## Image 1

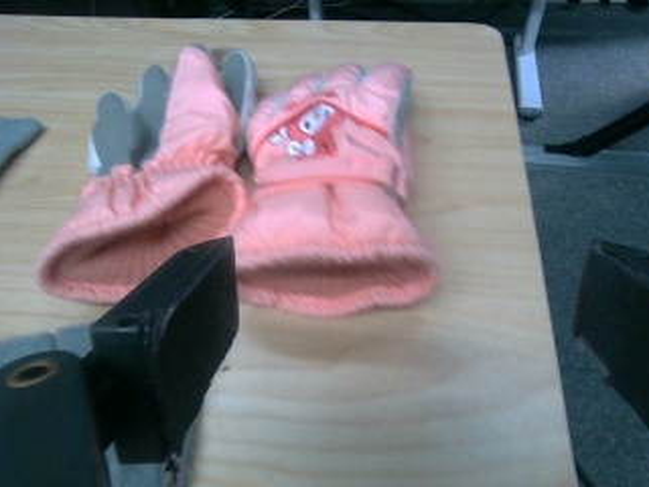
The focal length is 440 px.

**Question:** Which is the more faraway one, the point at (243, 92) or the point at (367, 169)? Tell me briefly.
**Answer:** That's the point at (243, 92).

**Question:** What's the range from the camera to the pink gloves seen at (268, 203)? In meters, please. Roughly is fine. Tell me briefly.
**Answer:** I'd say 0.20 m.

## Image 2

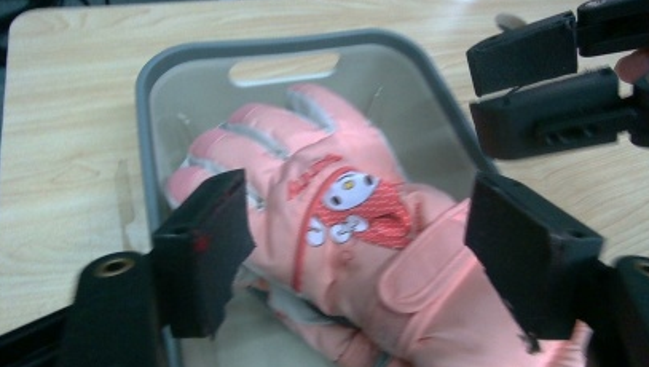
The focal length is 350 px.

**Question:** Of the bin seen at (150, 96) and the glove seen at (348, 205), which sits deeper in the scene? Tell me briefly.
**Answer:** The farther one is the bin.

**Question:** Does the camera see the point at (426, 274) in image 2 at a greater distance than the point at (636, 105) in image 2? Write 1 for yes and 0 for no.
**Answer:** 1

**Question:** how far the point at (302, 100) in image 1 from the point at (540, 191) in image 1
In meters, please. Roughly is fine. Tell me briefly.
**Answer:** Close to 0.99 m.

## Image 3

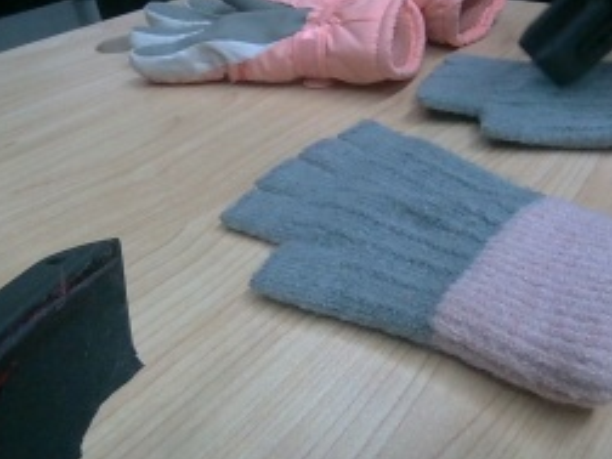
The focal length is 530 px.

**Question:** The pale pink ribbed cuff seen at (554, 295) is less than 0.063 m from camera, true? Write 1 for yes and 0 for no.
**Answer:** 0

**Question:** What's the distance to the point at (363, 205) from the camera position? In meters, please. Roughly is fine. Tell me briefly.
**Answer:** Depth: 0.21 m.

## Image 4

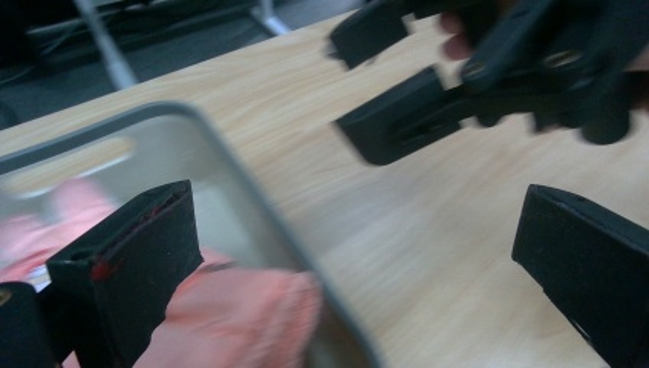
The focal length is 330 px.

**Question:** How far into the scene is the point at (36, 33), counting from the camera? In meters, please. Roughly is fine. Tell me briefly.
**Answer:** It's about 1.45 m away.

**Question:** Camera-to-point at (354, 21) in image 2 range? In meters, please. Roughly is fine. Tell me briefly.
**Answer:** The depth is 0.40 m.

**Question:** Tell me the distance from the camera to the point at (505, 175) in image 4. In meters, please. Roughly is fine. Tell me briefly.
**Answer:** Close to 0.34 m.

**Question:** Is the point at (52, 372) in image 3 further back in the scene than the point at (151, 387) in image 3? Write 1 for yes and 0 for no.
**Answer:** 0

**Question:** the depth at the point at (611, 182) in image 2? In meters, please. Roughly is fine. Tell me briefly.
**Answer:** Estimated at 0.34 m.

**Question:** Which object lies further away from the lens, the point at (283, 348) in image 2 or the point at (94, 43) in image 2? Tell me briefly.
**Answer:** The point at (94, 43) in image 2, it's more distant.

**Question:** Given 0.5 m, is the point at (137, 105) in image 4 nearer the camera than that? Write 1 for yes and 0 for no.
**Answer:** 1

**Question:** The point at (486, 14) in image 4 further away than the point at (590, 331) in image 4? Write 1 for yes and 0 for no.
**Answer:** 1

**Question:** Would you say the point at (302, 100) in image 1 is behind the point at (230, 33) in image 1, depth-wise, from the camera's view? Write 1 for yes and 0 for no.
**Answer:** 0

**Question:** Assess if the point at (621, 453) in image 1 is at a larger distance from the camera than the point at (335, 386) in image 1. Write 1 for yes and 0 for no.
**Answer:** 1

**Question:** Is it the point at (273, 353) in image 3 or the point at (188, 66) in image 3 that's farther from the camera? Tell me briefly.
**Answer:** The point at (188, 66) in image 3 sits farther back.

